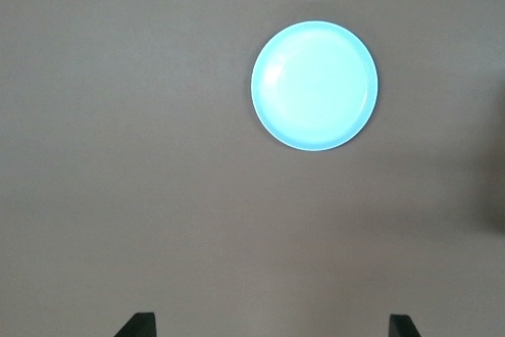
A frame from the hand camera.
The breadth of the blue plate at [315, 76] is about 18.5 cm.
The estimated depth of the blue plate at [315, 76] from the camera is 58.3 cm.
